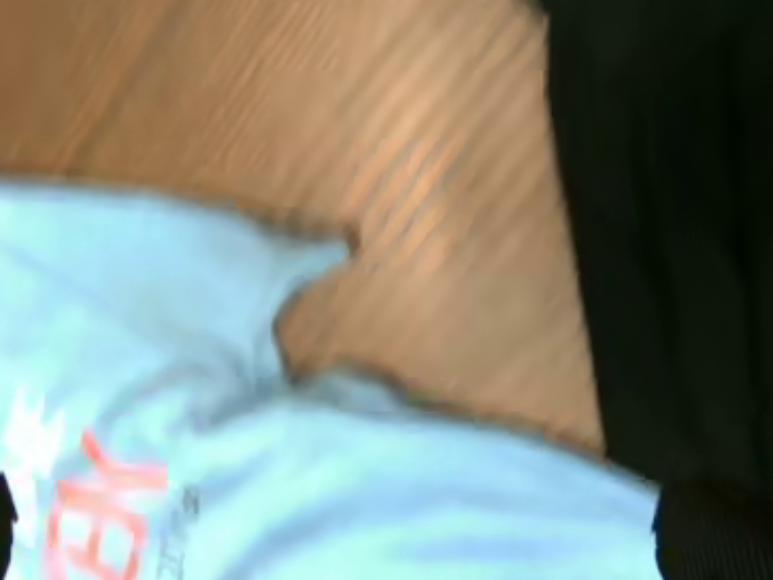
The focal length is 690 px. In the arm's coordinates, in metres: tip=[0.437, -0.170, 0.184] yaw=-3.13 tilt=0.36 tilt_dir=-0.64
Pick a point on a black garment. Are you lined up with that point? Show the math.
Black garment: at (765, 143)
Going straight down, the gripper lands at: (473, 237)
Gap right in the picture ≈ 0.097 m
Gap up in the picture ≈ 0.040 m
Picture right, in the arm's axes = (cos(yaw), sin(yaw)) = (cos(-3.13), sin(-3.13)) = (-1.000, -0.012)
Picture up, in the arm's axes = (-sin(yaw), cos(yaw)) = (0.012, -1.000)
Move = gap right * picture right + gap up * picture up = 0.097 * (-1.000, -0.012) + 0.040 * (0.012, -1.000) = (-0.097, -0.041) m
Target = tip + move = (0.437, -0.170) + (-0.097, -0.041) = (0.340, -0.211) m
Distance to move = sqrt((-0.097)^2 + (-0.041)^2) = 0.105 m
Lined up (within 0.02 m)? 0.105 >= 0.02, so no
